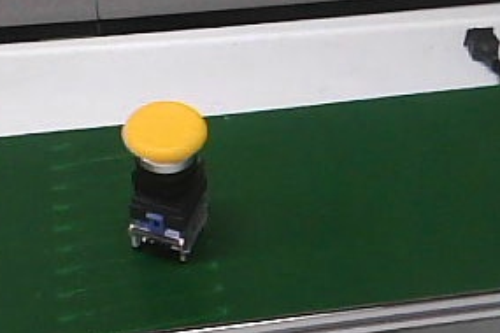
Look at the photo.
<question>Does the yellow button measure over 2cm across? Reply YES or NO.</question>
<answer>YES</answer>
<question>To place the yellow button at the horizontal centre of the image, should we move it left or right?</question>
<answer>right</answer>
